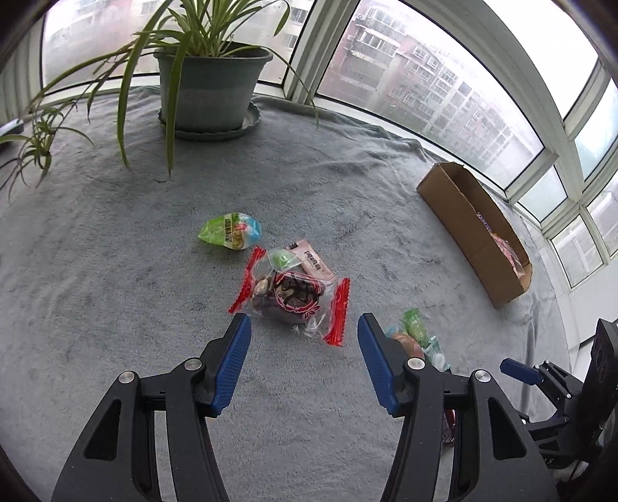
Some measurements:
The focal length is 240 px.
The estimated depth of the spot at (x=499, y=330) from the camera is 0.260 meters.
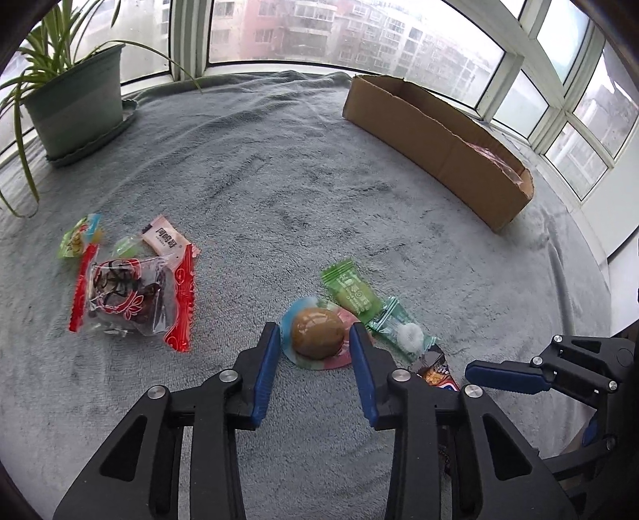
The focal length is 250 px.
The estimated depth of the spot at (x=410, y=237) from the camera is 0.184 meters.
